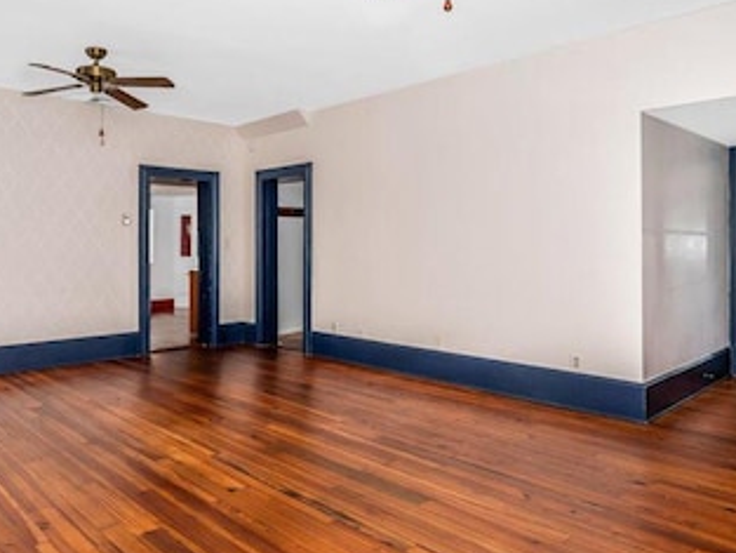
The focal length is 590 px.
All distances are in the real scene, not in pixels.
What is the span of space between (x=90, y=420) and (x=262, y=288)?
138 inches

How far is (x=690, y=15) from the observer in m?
4.16

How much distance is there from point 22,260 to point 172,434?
298 cm

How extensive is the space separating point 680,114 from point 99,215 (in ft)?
18.0

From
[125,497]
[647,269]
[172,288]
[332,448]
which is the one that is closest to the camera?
[125,497]

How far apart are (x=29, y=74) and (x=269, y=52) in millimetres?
2294

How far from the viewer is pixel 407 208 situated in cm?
590

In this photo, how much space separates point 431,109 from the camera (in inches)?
222

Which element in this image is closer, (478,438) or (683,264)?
(478,438)

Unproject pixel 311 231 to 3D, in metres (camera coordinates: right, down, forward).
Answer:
(-0.70, -0.53, 6.83)

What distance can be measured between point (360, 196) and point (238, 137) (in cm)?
227

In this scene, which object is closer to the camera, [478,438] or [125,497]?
[125,497]

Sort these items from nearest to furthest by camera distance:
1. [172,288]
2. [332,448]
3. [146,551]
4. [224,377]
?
[146,551]
[332,448]
[224,377]
[172,288]

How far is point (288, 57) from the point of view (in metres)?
4.79

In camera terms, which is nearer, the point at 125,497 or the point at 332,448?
the point at 125,497

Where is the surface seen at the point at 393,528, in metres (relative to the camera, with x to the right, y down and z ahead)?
(0.09, 1.12, 2.77)

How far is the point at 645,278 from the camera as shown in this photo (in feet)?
15.0

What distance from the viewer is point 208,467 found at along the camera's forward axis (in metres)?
3.37

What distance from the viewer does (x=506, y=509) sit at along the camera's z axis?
120 inches

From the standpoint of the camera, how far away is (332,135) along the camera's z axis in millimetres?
6541

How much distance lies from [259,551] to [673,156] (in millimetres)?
4315

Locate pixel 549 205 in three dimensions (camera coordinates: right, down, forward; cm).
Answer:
(141, -58, 494)

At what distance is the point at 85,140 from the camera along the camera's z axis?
6.00 metres
